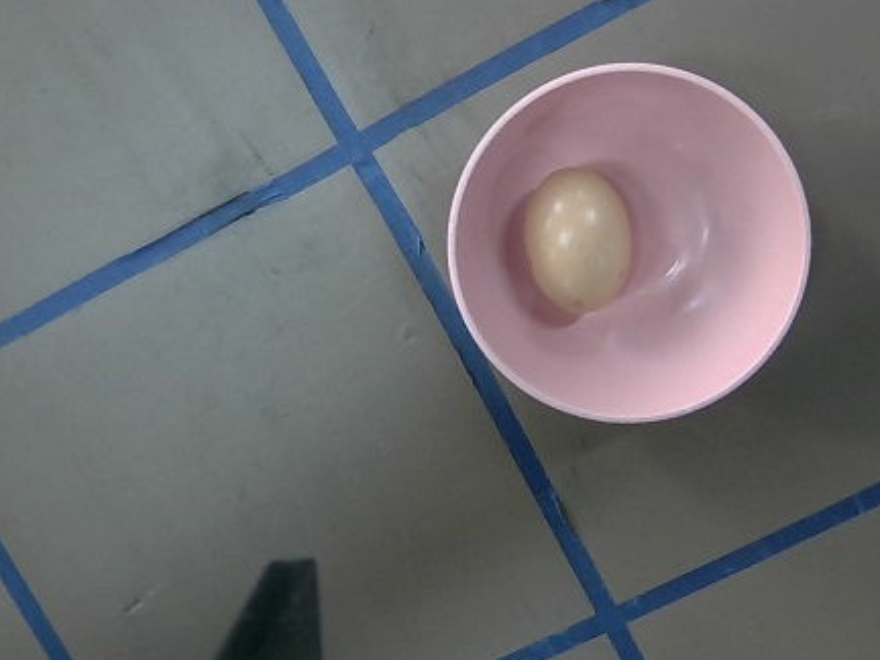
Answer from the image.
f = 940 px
1. Figure out the distance from the fingertips to the egg at (577, 243). Round it. Tell me briefly.
The gap from the gripper tips to the egg at (577, 243) is around 22 centimeters.
